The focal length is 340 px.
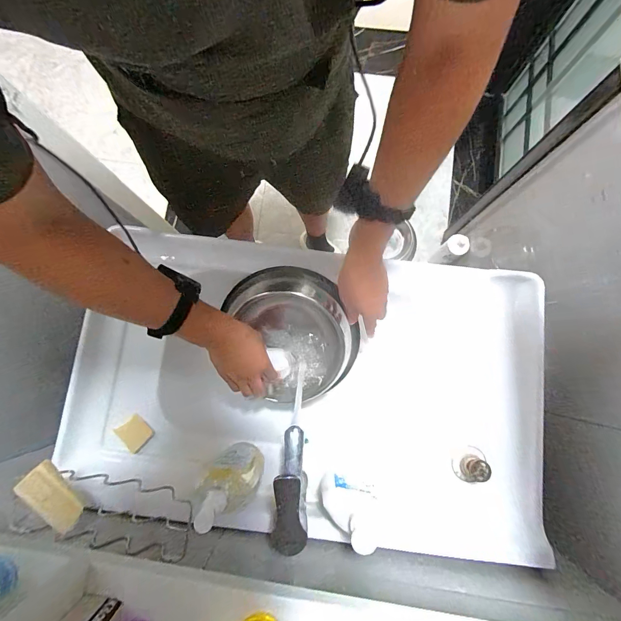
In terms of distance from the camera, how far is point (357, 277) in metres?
0.50

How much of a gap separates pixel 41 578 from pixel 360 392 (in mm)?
525

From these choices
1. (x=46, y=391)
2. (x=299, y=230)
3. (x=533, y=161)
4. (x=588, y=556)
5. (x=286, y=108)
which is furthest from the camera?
(x=299, y=230)

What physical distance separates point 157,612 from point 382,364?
1.743 ft

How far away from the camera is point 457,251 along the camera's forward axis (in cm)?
115.4

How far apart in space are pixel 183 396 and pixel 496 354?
59.1cm

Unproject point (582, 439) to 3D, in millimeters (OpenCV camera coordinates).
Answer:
(491, 233, 613)

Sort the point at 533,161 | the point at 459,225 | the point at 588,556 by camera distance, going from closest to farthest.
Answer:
the point at 588,556, the point at 533,161, the point at 459,225

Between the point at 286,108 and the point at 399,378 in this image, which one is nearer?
the point at 286,108

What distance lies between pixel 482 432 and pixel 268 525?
397 millimetres

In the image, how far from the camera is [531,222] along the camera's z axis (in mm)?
792

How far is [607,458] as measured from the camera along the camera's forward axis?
0.57 metres

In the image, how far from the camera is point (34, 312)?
684 mm

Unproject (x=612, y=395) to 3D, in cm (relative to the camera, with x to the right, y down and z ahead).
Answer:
(51.6, 14.5, 57.9)

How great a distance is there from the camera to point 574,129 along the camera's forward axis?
2.281 ft

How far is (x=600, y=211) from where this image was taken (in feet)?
1.99

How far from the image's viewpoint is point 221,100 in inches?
15.65

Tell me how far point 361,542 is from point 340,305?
13.95 inches

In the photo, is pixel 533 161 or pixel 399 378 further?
pixel 533 161

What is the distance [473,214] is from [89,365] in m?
1.15

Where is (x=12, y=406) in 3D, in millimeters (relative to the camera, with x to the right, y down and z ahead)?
(-546, 176, 622)

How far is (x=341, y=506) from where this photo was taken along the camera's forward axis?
0.49 meters

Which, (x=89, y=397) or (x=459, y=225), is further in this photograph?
(x=459, y=225)
